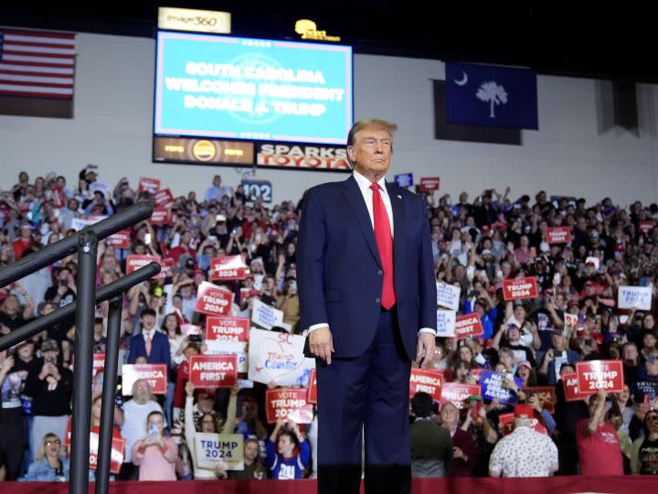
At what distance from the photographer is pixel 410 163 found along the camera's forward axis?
16655 mm

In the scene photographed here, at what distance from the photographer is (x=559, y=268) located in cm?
1176

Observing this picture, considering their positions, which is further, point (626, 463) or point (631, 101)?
point (631, 101)

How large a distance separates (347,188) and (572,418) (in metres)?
5.62

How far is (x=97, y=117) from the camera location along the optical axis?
15.5m

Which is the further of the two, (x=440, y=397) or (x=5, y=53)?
(x=5, y=53)

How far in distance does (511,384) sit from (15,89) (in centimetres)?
1049

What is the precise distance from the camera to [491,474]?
6.59 meters

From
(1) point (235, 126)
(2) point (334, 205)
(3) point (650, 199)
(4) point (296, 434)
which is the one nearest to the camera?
(2) point (334, 205)

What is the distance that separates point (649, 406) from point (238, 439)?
3816mm

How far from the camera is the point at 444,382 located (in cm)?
802

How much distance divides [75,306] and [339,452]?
1353mm

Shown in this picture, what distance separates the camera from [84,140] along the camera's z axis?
15.3 metres

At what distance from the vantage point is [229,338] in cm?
820

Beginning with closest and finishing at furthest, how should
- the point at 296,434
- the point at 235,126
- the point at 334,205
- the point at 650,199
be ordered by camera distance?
the point at 334,205 → the point at 296,434 → the point at 235,126 → the point at 650,199

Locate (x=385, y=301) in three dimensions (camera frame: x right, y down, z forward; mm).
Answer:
(191, 185, 2987)

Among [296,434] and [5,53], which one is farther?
[5,53]

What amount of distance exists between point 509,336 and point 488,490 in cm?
495

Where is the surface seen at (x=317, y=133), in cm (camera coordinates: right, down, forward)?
(-19, -193, 1492)

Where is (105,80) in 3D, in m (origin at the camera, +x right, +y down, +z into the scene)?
(-3.95, -2.95, 15.65)

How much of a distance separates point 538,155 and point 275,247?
26.5 ft

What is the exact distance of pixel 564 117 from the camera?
17.7 m

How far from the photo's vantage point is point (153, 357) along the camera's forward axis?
7931mm
